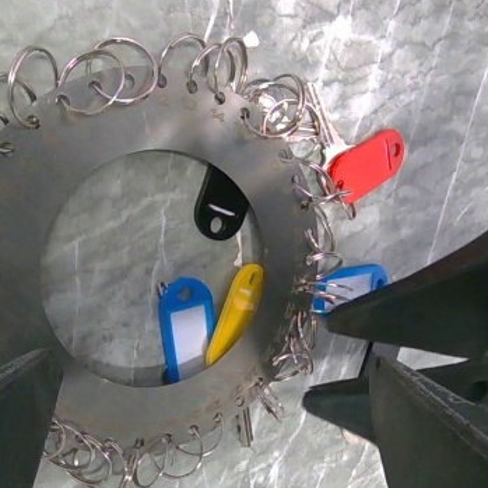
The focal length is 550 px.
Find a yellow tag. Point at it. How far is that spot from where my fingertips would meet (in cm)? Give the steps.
Where the fingertips would meet: pixel (211, 363), depth ≈ 14.9 cm
Yellow tag: pixel (245, 291), depth ≈ 22.1 cm
Ahead = object depth − fingertip depth = 22.1 − 14.9 = 7.2 cm
Right of the fingertips ≈ 1.1 cm
Down from the fingertips ≈ -2.1 cm
Total distance = √(ahead² + right² + down²) = √(7.2² + 1.1² + (-2.1)²) = 7.6 cm
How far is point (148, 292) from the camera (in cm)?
20.8
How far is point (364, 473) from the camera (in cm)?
30.7
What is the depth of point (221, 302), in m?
0.225
